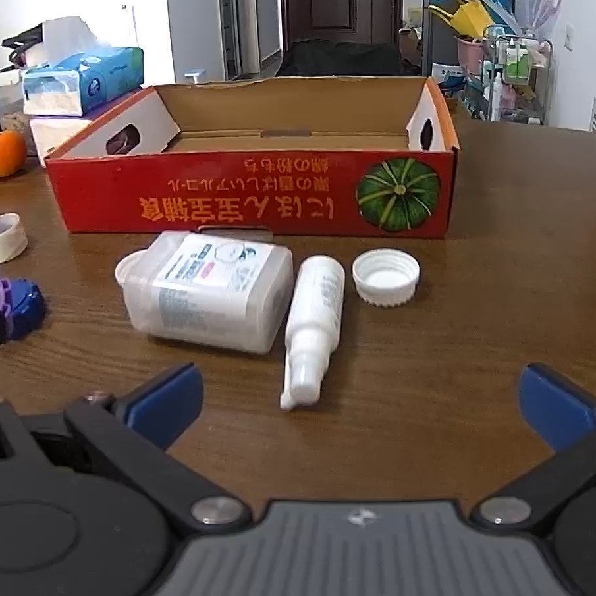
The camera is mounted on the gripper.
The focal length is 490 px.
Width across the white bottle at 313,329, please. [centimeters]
2.7
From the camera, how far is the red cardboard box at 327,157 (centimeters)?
32.9
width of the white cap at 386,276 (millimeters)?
40
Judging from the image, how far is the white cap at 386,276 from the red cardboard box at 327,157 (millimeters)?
91
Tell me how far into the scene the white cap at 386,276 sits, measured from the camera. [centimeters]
30.4
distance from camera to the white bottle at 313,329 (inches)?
9.7
